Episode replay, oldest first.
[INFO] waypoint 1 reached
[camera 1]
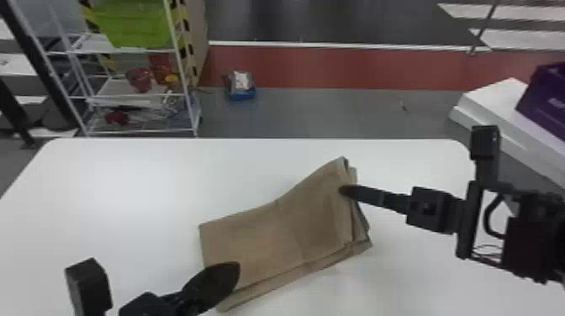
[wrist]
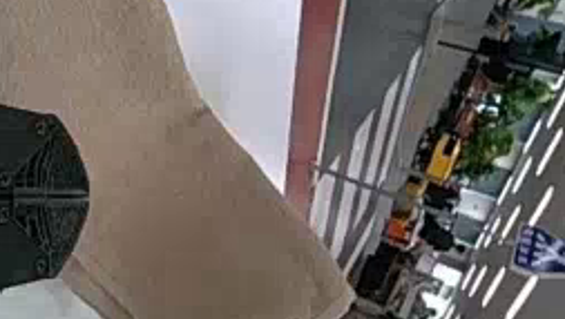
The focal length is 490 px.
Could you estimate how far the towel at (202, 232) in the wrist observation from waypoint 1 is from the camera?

approximately 0.38 m

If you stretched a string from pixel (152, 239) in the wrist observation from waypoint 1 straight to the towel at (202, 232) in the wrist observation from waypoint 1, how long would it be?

approximately 0.04 m

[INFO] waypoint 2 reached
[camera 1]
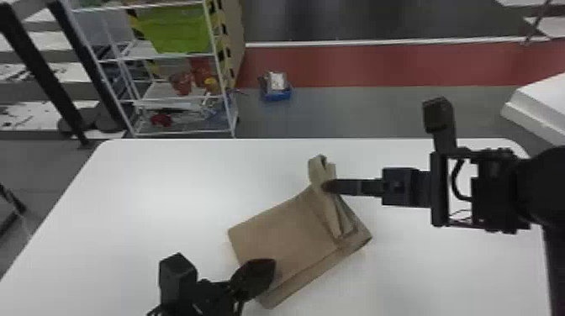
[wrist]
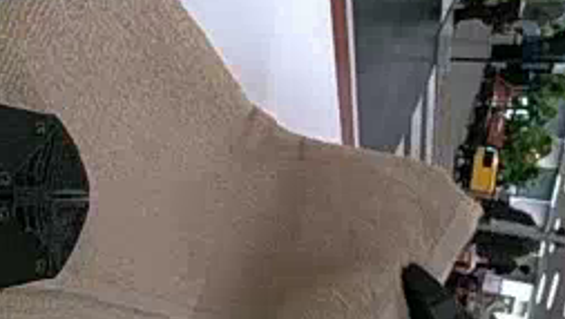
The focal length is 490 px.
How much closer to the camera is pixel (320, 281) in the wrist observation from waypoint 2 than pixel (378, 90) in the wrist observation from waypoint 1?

4.82 m

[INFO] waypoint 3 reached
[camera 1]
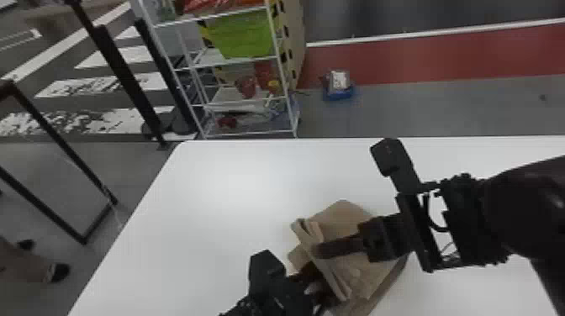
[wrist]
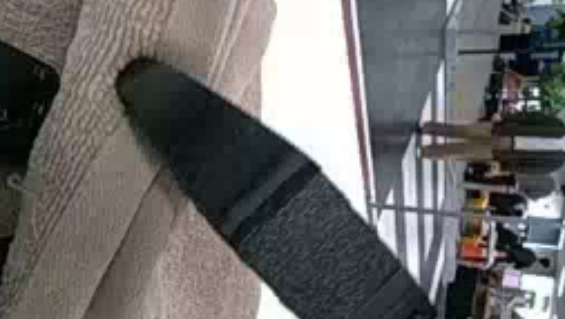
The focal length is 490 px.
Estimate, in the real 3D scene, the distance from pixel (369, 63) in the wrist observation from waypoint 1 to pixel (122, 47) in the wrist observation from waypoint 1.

approximately 4.25 m

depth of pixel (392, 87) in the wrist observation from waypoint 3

approximately 4.15 m

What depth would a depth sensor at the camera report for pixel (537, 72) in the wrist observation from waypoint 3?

approximately 11.72 m

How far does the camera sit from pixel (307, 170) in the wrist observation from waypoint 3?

approximately 0.11 m

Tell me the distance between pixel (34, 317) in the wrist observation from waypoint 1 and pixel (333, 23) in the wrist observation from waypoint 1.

approximately 3.16 m

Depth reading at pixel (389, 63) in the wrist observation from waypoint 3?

approximately 4.01 m

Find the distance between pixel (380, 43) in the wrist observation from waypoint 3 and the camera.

approximately 3.75 m

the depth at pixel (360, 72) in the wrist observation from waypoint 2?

approximately 3.56 m

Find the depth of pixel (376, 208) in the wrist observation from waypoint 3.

approximately 3.82 m

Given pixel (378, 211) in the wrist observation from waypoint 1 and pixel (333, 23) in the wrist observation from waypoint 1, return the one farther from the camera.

pixel (378, 211) in the wrist observation from waypoint 1

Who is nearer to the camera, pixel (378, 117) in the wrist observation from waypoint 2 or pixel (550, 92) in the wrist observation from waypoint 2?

pixel (378, 117) in the wrist observation from waypoint 2

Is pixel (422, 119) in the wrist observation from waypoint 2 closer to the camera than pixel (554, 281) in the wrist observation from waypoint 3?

yes

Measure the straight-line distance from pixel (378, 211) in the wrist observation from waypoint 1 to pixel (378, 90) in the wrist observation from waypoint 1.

approximately 3.48 m

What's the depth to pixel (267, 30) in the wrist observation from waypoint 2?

approximately 0.41 m

